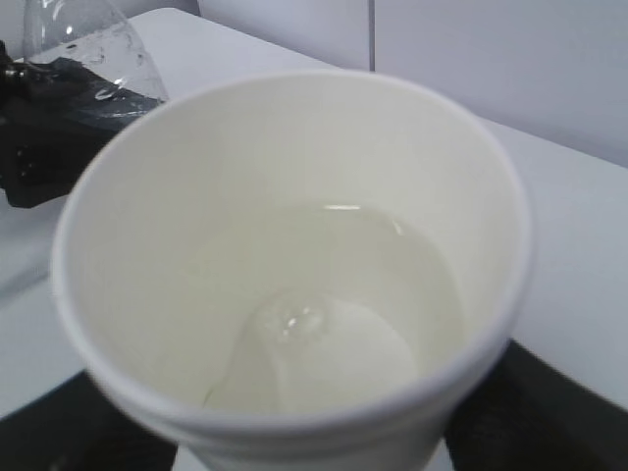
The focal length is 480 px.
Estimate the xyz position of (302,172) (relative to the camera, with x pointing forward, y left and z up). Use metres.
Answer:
(0.126, 0.004, 0.012)

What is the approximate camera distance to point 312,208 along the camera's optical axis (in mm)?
134

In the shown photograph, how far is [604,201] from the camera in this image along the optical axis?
289mm

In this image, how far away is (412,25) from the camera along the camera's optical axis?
0.398 metres

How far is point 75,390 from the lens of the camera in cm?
7.7

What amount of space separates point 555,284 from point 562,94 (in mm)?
154

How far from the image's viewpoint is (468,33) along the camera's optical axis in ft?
1.194

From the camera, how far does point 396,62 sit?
432mm

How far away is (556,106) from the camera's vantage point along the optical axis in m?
0.343

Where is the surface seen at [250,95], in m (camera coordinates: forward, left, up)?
(0.112, 0.015, 0.028)

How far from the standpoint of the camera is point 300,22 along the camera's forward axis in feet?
1.661

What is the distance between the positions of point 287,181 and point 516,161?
24.9cm

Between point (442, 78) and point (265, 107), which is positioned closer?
point (265, 107)

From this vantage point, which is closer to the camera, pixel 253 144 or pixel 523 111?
pixel 253 144

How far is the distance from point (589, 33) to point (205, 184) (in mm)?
289

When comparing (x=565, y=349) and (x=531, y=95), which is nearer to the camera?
(x=565, y=349)

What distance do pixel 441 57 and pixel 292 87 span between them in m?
0.317

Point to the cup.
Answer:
(295, 276)
